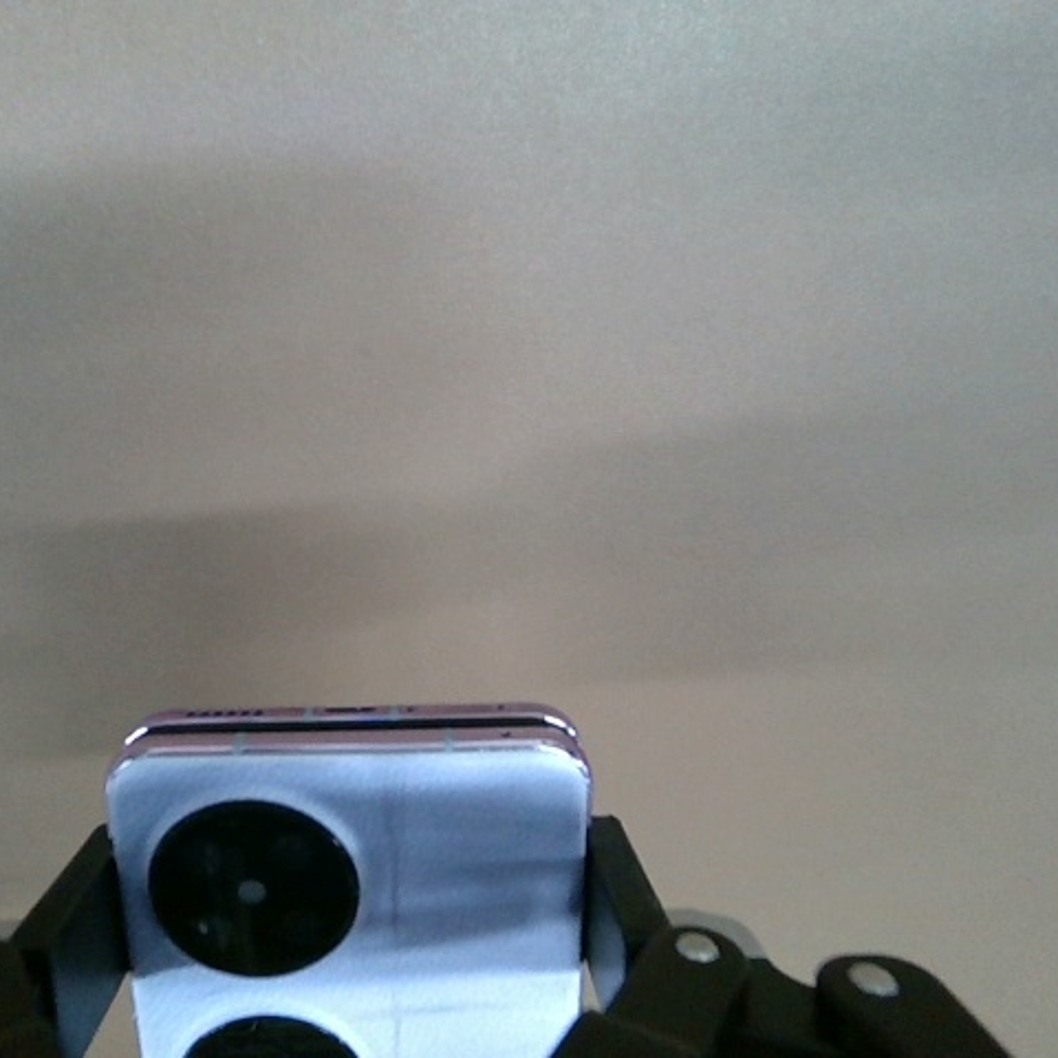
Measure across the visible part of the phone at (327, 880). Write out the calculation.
Actual size ≈ 7.0 cm
Edge pixels: (122, 880), (583, 880)
Size in the image = 583 - 122 = 461 px
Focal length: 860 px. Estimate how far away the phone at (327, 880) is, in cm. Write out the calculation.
Depth = focal length · actual size / size in the image = 860 · 7.0 / 461 = 13.1 cm
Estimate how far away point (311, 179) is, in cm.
23.1
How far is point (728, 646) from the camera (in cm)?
30.6
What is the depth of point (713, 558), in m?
0.290
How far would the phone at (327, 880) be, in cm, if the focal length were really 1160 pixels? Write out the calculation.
Depth = focal length · actual size / size in the image = 1160 · 7.0 / 461 = 17.6 cm
